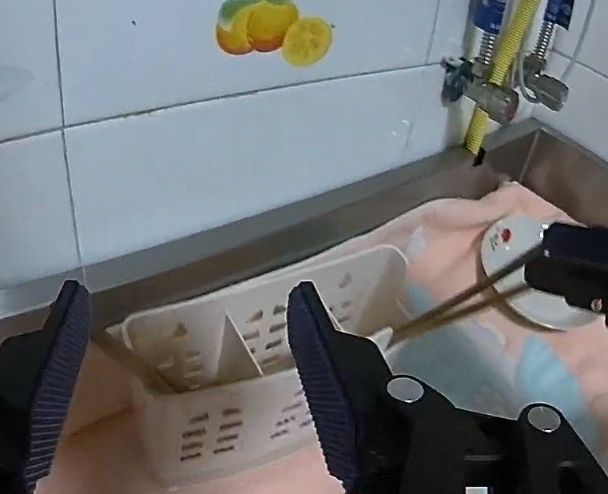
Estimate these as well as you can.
Give me the range from the camera to the spot at pixel x=471, y=121. -> 546 mm
Could you estimate how far the spot at pixel x=590, y=133 is from the camera? -> 614 mm
How far into the scene is the spot at pixel x=513, y=11, counting from the camera? -> 468 mm
Please report the distance between the lens and the spot at pixel x=526, y=116. -> 656 mm
How far away from the viewer does the spot at pixel x=415, y=353 sit? -> 466 mm
what depth is the spot at pixel x=307, y=145 at -> 390 mm
depth of the spot at pixel x=506, y=351 -> 483 mm
